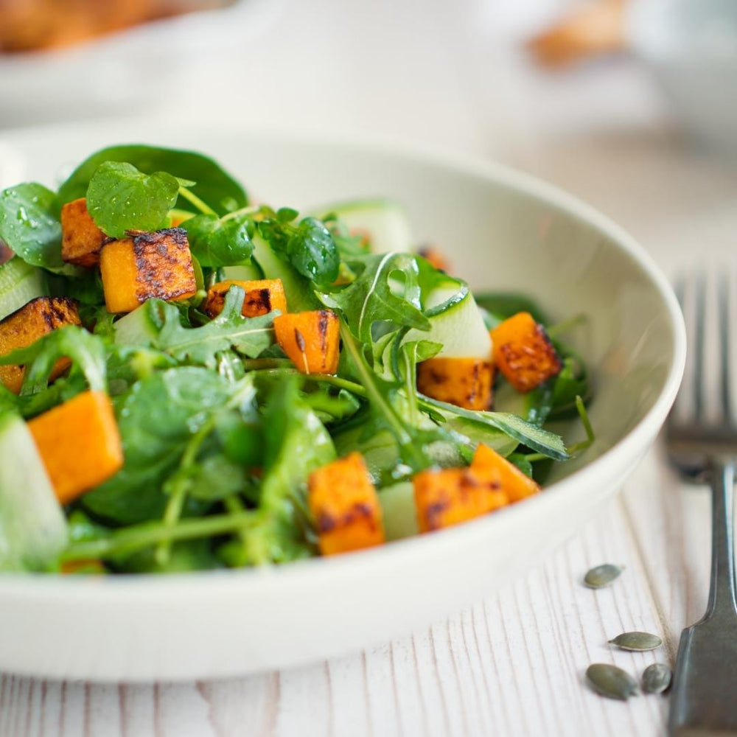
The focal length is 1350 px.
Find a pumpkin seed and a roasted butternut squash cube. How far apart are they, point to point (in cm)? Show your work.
Pumpkin seed: at (611, 681), depth ≈ 29.2 cm
Roasted butternut squash cube: at (78, 444), depth ≈ 26.9 cm
Difference in the image plane ≈ 12.2 cm
Depth difference = 29.2 − 26.9 = 2.3 cm
Straight-line distance = √(difference in the image plane² + depth difference²) = √(12.2² + 2.3²) = 12.4 cm
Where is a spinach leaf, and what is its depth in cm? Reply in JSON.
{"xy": [163, 162], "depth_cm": 35.7}
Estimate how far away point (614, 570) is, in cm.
33.2
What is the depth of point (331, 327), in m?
0.309
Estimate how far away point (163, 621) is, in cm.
24.1
